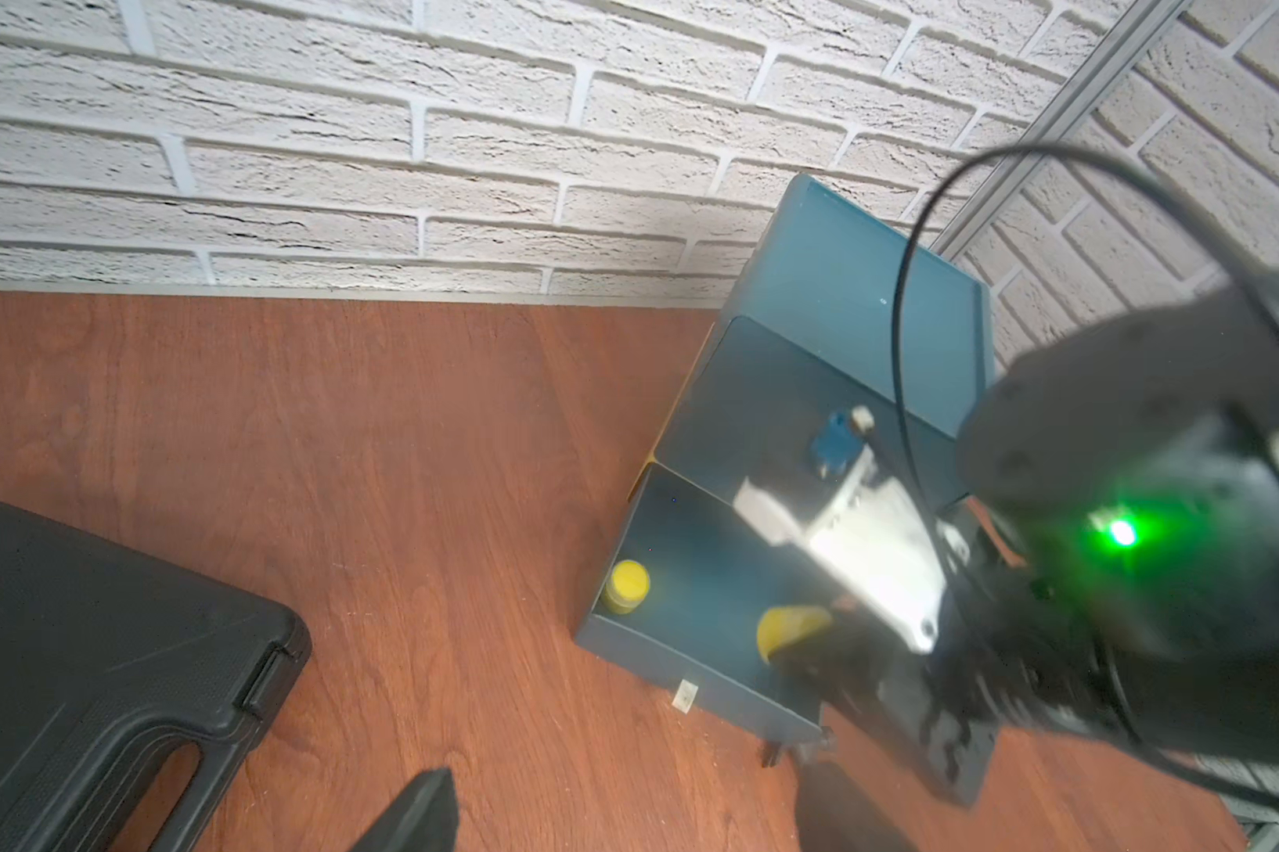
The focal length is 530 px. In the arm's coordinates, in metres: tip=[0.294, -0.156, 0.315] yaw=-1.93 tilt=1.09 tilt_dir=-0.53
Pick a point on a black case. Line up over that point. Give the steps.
Black case: pixel (52, 690)
Spot straight below the gripper: (484, 838)
Offset right in the picture: about -0.222 m
Offset up in the picture: about 0.054 m
Picture right, in the arm's axes = (cos(yaw), sin(yaw)) = (cos(-1.93), sin(-1.93)) = (-0.352, -0.936)
Picture up, in the arm's axes = (-sin(yaw), cos(yaw)) = (0.936, -0.352)
Move = offset right * picture right + offset up * picture up = -0.222 * (-0.352, -0.936) + 0.054 * (0.936, -0.352) = (0.129, 0.189) m
New position = tip + move = (0.294, -0.156) + (0.129, 0.189) = (0.423, 0.033) m
Distance to move = sqrt(0.129^2 + 0.189^2) = 0.229 m
Lined up to begin with (within 0.02 m)? 0.229 >= 0.02, so no
